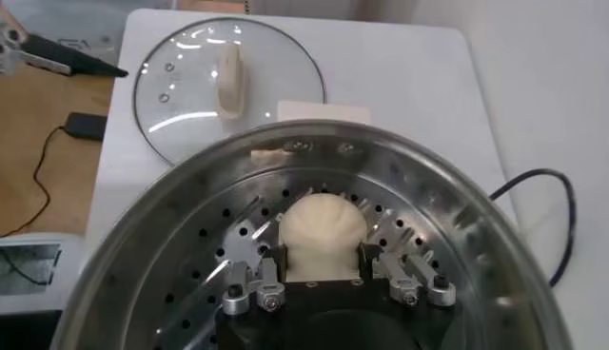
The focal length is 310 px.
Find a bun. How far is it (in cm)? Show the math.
Position in the image: (324, 228)
Opposite edges: (279, 239), (366, 234)
Span in pixels = √((366 - 279)² + (239 - 234)²) = 87 px
True span ≈ 6.7 cm
Depth = focal length × true span / span in pixels = 310 × 6.7 / 87 = 23.9 cm
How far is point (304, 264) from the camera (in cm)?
22.9
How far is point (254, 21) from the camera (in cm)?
52.3
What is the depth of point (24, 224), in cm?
107.2
